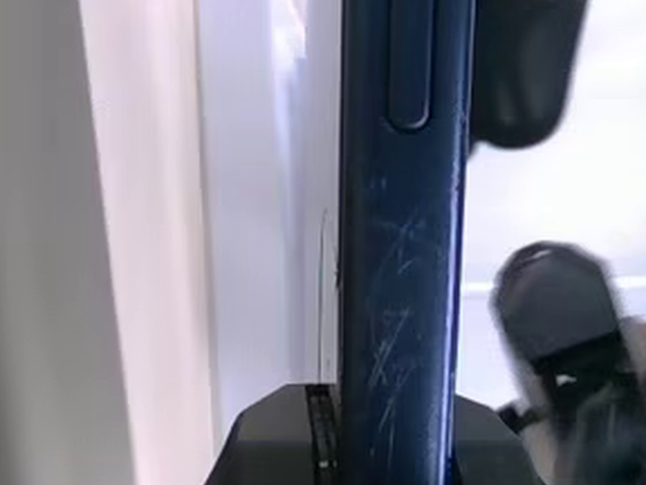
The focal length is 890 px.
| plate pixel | Can't see any plate |
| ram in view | 0 |
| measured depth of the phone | 6.8 cm |
